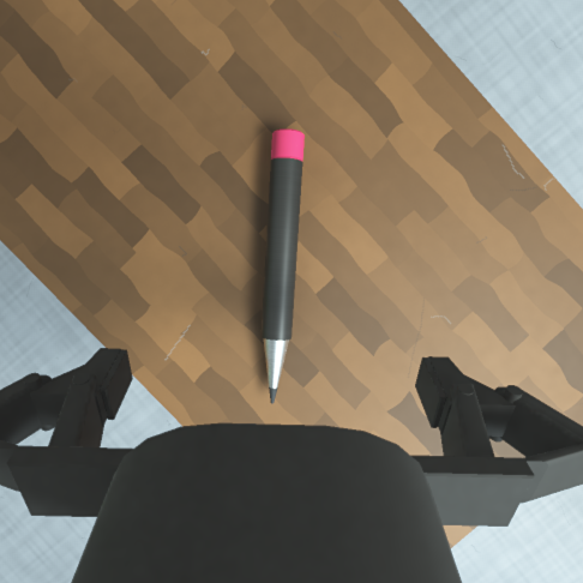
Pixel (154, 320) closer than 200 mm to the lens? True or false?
False
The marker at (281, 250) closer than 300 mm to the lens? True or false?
True
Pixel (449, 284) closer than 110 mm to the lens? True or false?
False
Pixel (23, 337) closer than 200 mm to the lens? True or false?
False
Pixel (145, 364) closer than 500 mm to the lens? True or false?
True
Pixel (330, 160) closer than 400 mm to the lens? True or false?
True
